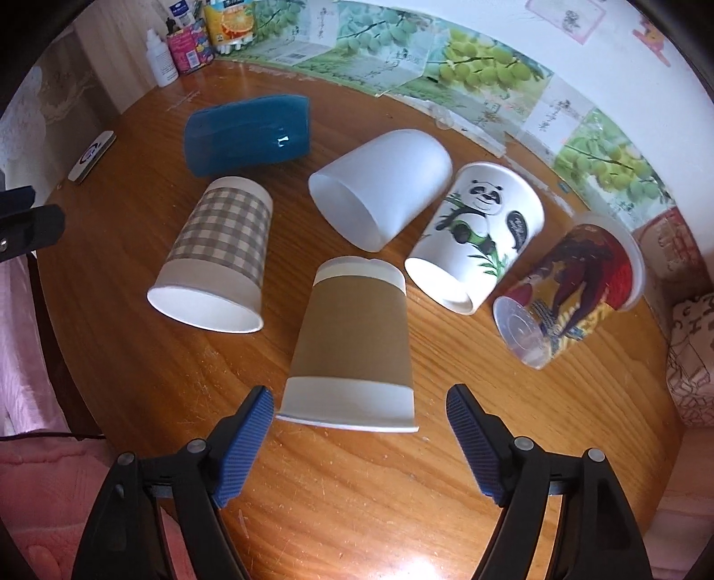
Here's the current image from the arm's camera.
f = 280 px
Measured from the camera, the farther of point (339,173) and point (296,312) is point (296,312).
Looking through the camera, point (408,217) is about 16.7 cm away.
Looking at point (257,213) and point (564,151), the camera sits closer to point (257,213).
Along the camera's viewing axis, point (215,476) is 6.1 cm out.
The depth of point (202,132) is 15.3 cm.
